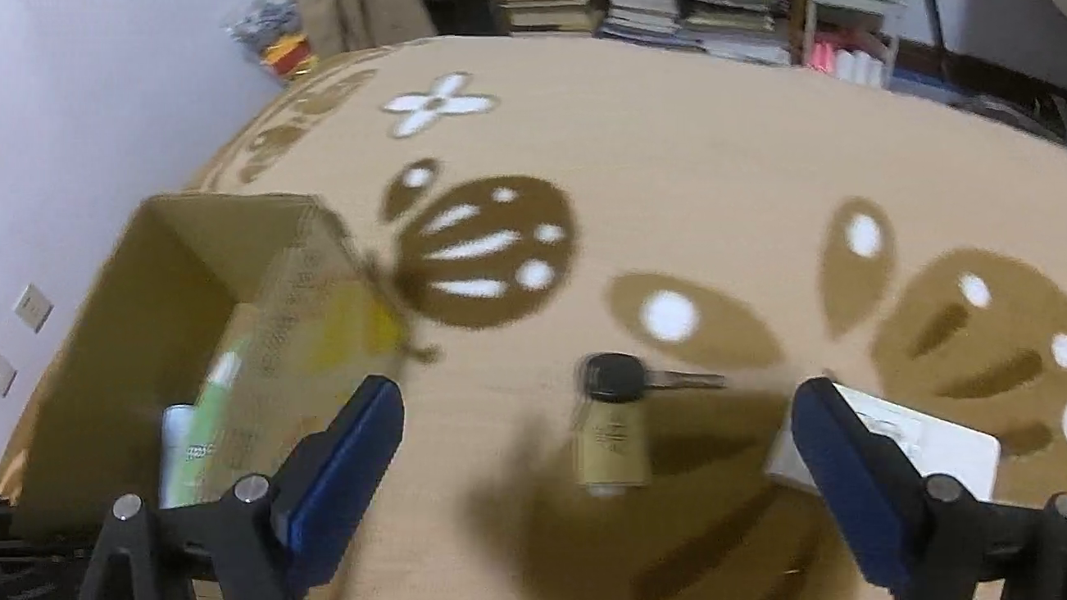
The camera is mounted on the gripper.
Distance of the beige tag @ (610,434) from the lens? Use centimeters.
Maybe 21.5 centimeters.
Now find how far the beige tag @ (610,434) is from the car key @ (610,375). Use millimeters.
My estimate is 28 millimeters.
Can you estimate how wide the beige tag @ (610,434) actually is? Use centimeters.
Around 3.2 centimeters across.
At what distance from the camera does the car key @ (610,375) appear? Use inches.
The depth is 9.0 inches.
